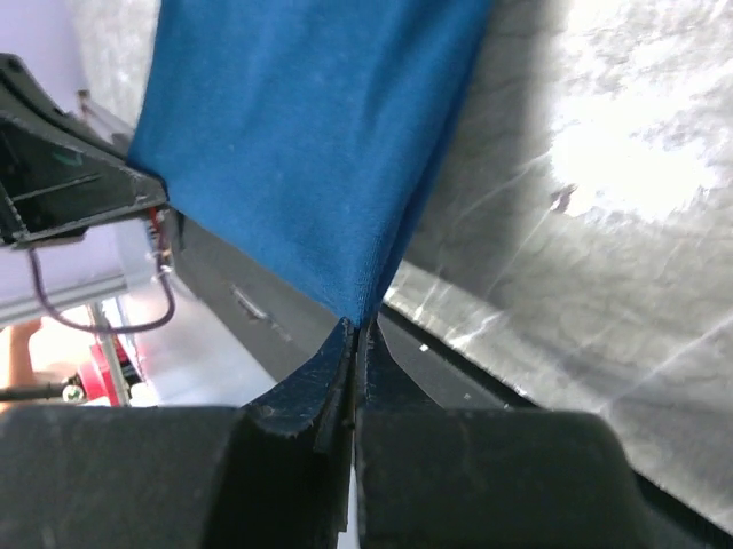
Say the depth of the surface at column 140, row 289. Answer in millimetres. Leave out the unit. 656
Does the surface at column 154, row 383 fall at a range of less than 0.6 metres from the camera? No
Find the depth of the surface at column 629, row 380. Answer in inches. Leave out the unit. 5.1
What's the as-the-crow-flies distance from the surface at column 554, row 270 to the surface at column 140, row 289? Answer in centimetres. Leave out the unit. 65.5
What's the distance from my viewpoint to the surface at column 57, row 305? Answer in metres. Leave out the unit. 0.686
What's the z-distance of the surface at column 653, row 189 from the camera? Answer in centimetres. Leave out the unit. 11.0
